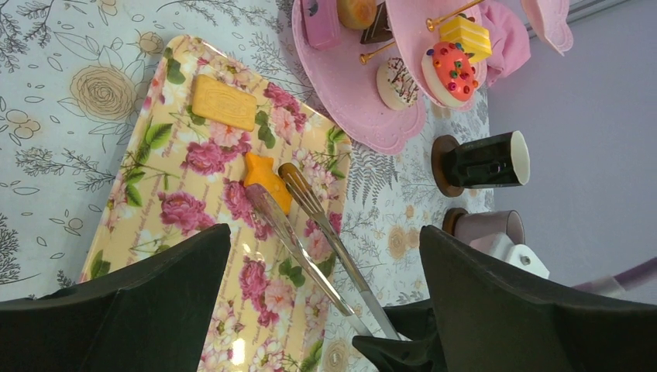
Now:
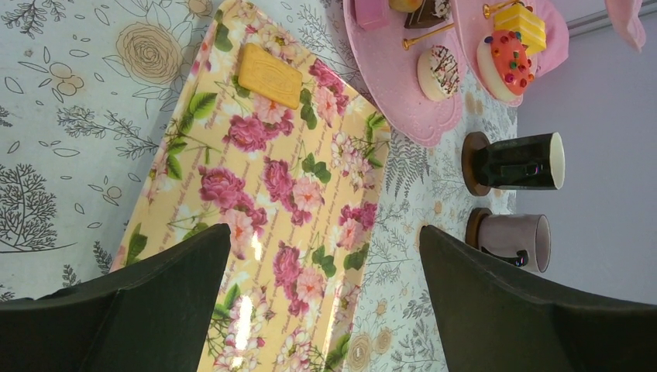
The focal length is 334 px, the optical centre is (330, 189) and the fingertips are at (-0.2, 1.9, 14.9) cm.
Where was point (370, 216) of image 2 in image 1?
[336, 226]
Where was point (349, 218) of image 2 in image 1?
[315, 229]
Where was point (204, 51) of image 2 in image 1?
[156, 86]
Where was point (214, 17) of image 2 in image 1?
[163, 54]
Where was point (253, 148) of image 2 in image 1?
[212, 171]
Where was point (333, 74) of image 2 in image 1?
[287, 94]
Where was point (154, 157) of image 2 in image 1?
[111, 188]
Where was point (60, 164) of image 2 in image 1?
[20, 202]
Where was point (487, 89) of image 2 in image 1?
[434, 97]
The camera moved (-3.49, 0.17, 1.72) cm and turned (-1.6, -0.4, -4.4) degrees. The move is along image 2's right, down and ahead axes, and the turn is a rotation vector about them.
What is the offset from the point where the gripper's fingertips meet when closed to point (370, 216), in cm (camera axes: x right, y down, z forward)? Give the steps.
Same point in image 1: (336, 226)
Lens distortion: small
With the camera's turn undone = (336, 226) rotated by (1.6, 0.4, 4.4) degrees = (336, 217)
Shift in x = 336 − 370 = -34 px
Pixels from centre = 336 − 330 = 6 px
Depth = (focal length × move right − pixels from centre × move ahead) / shift = (334 × (-3.49) − 6 × 1.72) / (-34) = (-1165.66 − 10.32) / (-34) = -1175.98 / (-34) = 34.6 cm
Right of the camera = (x − centre x) × depth / focal length = (370 − 330) × 34.6 / 334 = 4.1 cm
Down from the camera = (y − centre y) × depth / focal length = (216 − 189) × 34.6 / 334 = 2.8 cm
From the fingertips = (right, down, depth) − fingertips = (4.1, 2.8, 34.6) − (-0.2, 1.9, 14.9) = (4.3, 0.9, 19.7) cm
Would the fingertips close on that exact spot? no
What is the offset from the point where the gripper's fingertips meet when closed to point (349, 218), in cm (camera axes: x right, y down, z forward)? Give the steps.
Same point in image 1: (315, 229)
Lens distortion: small
With the camera's turn undone = (315, 229) rotated by (1.6, 0.4, 4.4) degrees = (315, 218)
Shift in x = 315 − 349 = -34 px
Pixels from centre = 315 − 330 = -15 px
Depth = (focal length × move right − pixels from centre × move ahead) / shift = (334 × (-3.49) − (-15) × 1.72) / (-34) = (-1165.66 − (-25.8)) / (-34) = -1139.86 / (-34) = 33.5 cm
Right of the camera = (x − centre x) × depth / focal length = (349 − 330) × 33.5 / 334 = 1.9 cm
Down from the camera = (y − centre y) × depth / focal length = (218 − 189) × 33.5 / 334 = 2.9 cm
From the fingertips = (right, down, depth) − fingertips = (1.9, 2.9, 33.5) − (-0.2, 1.9, 14.9) = (2.1, 1.0, 18.6) cm
Would the fingertips close on that exact spot? no
